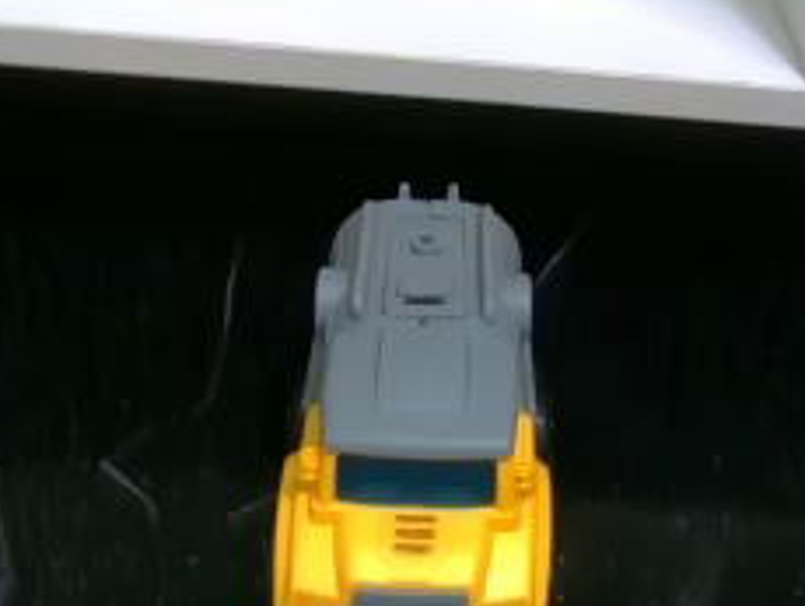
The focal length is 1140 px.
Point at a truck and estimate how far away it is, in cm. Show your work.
Pixel: (418, 485)
Opposite edges: (296, 435), (537, 442)
Size in pixels = √((537 - 296)² + (442 - 435)²) = 241 px
Actual size ≈ 4.7 cm
Distance = focal length · actual size / size in pixels = 1140 · 4.7 / 241 = 22.2 cm
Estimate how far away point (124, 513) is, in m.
0.281
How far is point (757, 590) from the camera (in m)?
0.274
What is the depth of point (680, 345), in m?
0.346
